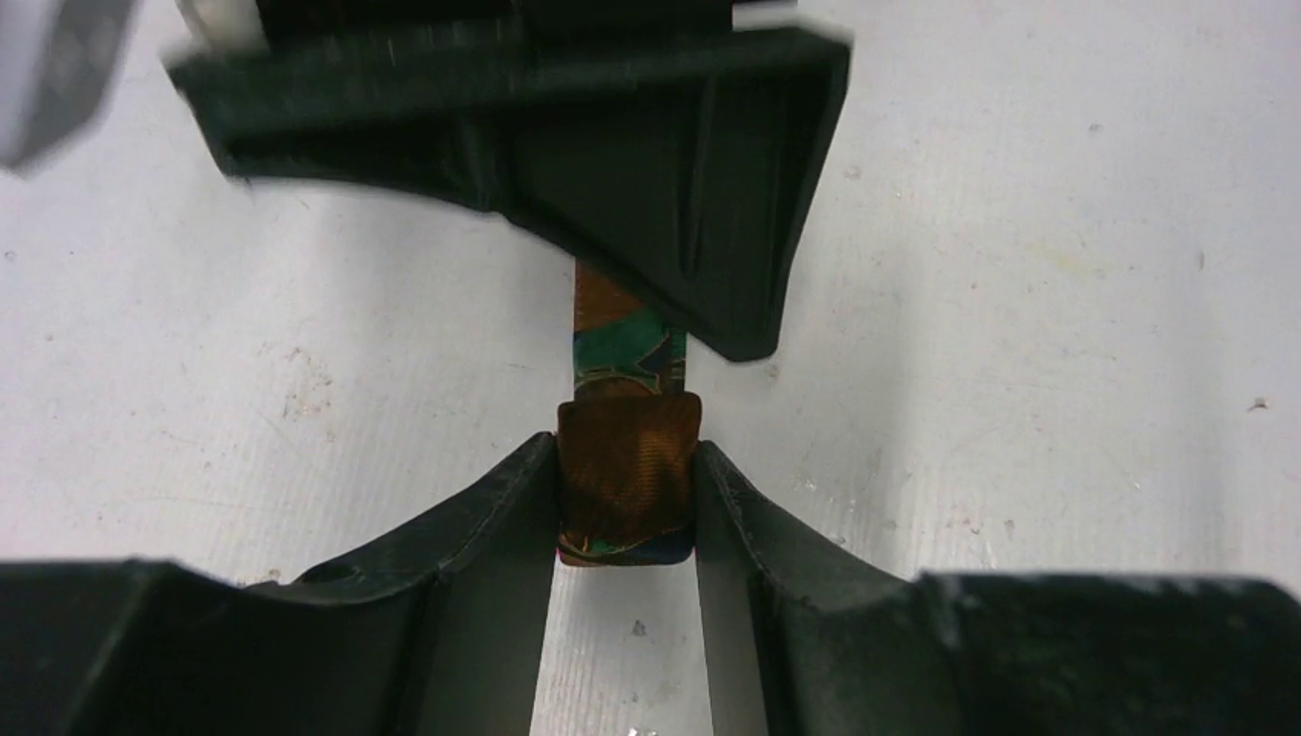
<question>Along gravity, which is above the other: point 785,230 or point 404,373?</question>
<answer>Point 785,230</answer>
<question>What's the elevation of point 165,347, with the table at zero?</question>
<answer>0.0 cm</answer>
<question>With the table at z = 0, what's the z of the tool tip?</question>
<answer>7.2 cm</answer>
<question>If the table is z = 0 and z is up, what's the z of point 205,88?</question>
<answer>14.6 cm</answer>
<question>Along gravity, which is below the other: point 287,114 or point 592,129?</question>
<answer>Point 592,129</answer>
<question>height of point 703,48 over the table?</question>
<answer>12.7 cm</answer>
